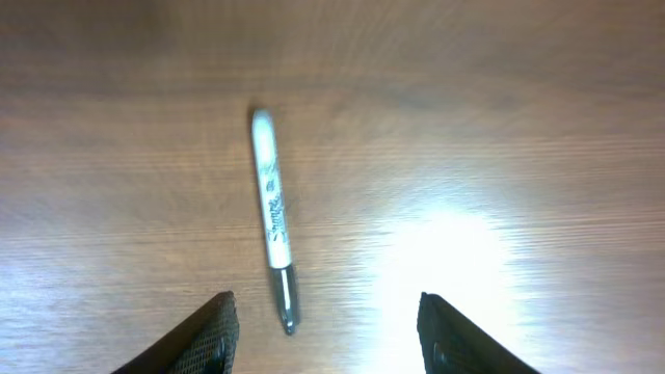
Aligning the TCP with the pen requires a shift to the left.
Only counting the approach direction, the pen is forward of the fingertip plane by 9.6 centimeters.
